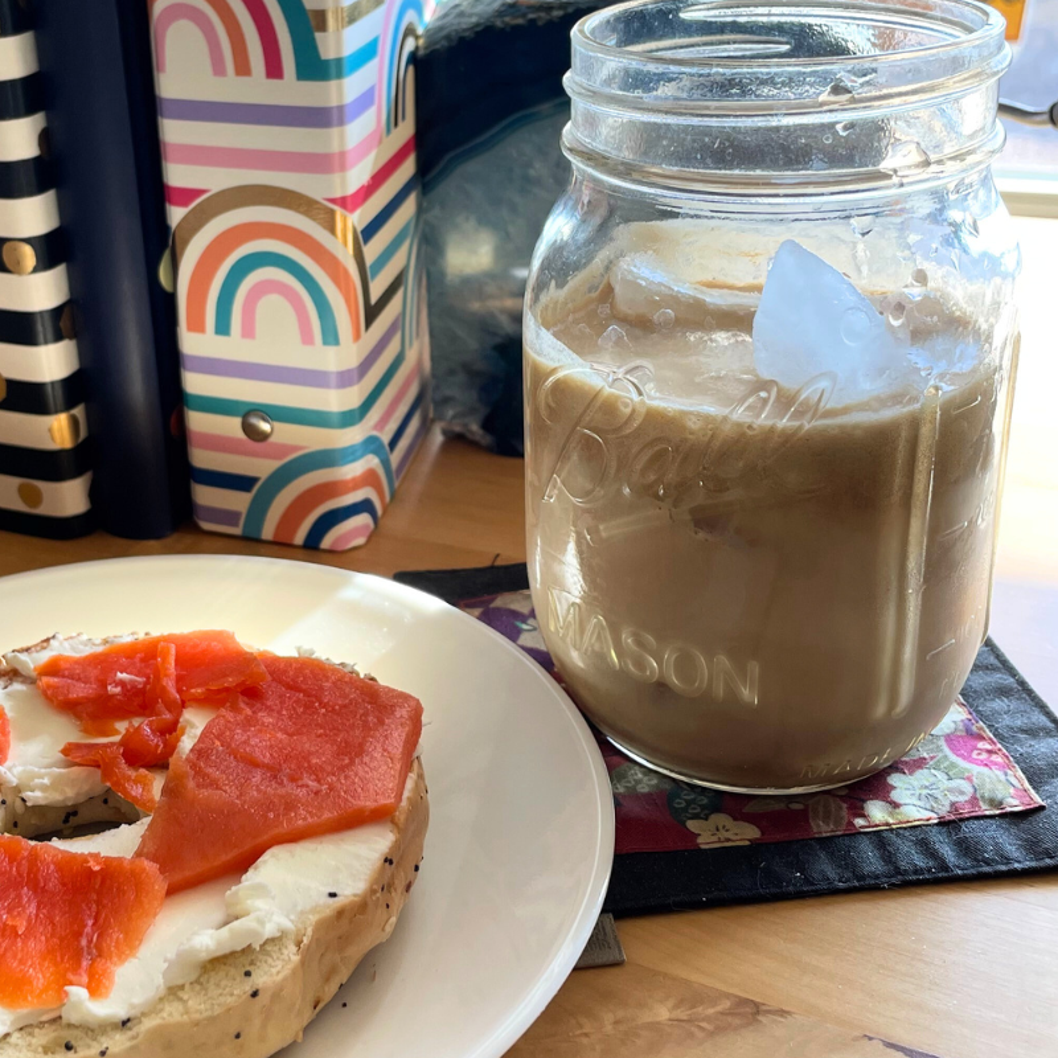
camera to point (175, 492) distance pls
roughly 17.8in

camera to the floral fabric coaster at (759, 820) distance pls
roughly 13.3in

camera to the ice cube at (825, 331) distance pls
roughly 11.9in

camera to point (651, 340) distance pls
roughly 13.0in

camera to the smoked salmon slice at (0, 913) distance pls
roughly 11.6in

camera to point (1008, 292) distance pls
roughly 12.8in

